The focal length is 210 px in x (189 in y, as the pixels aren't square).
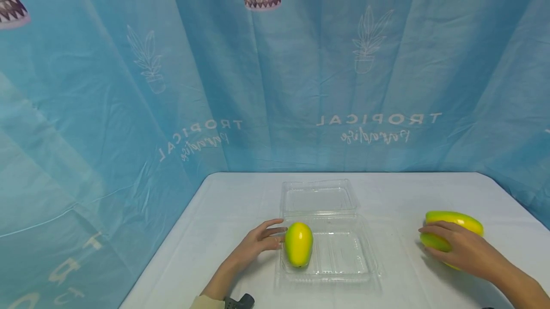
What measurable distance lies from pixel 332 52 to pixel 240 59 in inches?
10.12

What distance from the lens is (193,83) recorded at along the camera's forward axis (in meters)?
0.636

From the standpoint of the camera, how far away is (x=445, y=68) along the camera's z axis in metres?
0.555

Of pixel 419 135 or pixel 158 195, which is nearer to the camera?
pixel 158 195

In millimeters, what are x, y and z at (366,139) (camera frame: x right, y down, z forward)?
(300, -57, 721)

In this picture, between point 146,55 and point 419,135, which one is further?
point 419,135

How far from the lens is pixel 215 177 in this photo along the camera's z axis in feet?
2.755

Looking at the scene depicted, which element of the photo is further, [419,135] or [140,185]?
[419,135]

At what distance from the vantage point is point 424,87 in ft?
1.922

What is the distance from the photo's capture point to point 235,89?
2.113 feet

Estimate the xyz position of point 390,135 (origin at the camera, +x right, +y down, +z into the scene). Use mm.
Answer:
(367, -68, 689)

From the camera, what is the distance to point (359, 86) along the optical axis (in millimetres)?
623

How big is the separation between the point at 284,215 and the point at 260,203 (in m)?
0.101

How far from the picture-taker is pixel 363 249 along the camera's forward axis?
0.514 meters

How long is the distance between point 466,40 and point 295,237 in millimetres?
683

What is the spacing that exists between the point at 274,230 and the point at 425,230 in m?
0.358

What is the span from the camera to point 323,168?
832 mm

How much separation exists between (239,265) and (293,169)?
46.8 cm

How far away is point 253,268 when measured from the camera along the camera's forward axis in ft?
1.644

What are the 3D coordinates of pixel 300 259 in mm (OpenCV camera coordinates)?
(46, 270, 477)

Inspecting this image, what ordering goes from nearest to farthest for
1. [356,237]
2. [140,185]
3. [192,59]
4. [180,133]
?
[140,185] → [356,237] → [192,59] → [180,133]

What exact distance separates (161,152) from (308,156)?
48.9cm

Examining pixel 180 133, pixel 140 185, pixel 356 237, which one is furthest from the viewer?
pixel 180 133
